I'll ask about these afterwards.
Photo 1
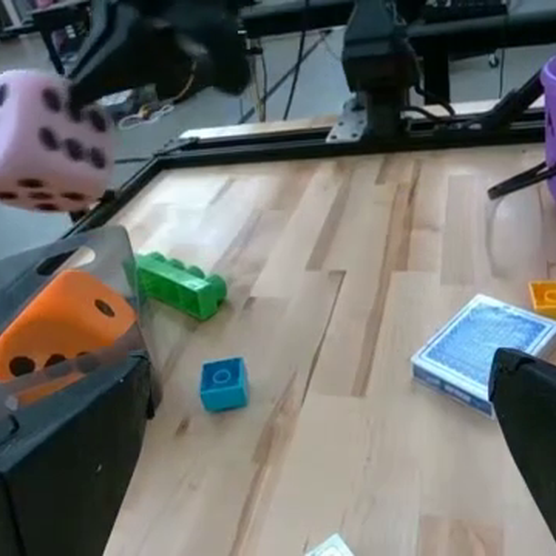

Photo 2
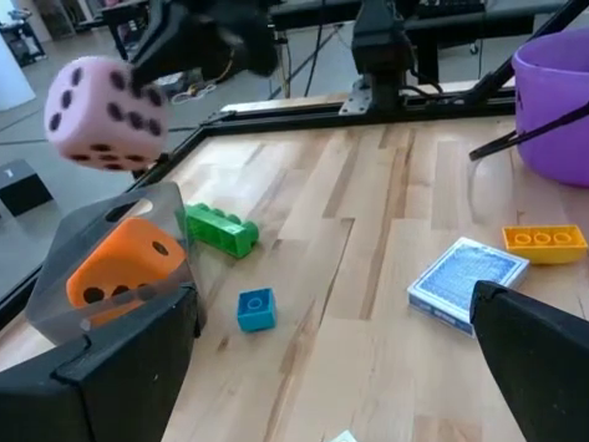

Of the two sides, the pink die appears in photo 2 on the left.
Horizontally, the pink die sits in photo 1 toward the left.
